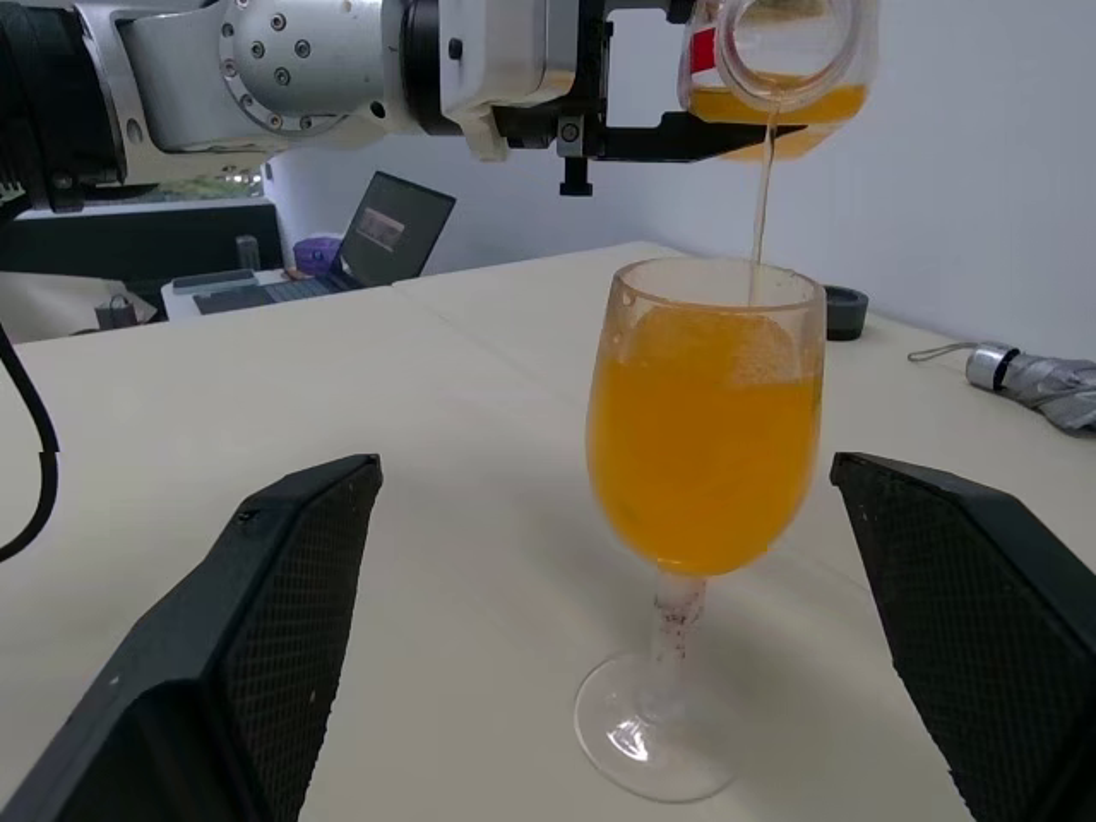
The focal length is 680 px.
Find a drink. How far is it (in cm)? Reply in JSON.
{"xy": [706, 403], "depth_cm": 18.0}
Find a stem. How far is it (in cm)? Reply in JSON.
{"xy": [679, 595], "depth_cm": 23.1}
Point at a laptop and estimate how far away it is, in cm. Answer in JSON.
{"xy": [394, 232], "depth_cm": 117.8}
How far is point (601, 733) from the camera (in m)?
0.255
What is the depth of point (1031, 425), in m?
0.489
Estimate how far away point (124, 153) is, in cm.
25.3
